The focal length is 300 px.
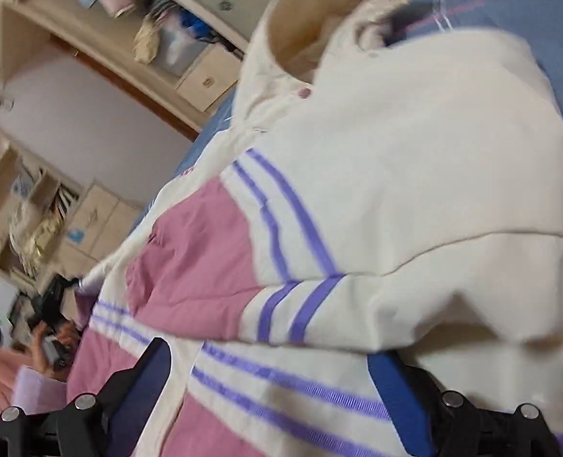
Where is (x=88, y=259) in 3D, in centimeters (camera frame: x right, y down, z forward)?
(-110.7, 15.1, 146.0)

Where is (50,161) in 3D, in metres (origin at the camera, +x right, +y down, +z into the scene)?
(-1.674, -0.551, 1.677)

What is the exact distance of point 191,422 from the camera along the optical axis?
16.6cm

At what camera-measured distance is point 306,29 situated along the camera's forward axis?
376mm

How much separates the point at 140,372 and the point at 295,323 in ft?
0.227

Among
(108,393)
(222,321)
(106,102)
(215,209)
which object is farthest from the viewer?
(106,102)

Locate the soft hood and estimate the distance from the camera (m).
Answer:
(323, 34), 0.372 m

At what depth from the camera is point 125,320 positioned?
1.055ft

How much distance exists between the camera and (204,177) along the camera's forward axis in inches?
15.49

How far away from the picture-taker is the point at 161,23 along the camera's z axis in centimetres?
102.9

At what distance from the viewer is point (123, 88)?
2.039 meters

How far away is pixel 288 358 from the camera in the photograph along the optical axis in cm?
13.9

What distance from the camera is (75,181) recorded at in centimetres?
179.2

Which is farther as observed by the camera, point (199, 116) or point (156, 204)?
point (199, 116)

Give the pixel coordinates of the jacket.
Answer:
(323,333)

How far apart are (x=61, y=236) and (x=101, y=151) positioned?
857mm

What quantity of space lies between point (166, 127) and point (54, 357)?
2.292 m

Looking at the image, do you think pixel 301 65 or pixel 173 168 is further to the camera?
pixel 173 168
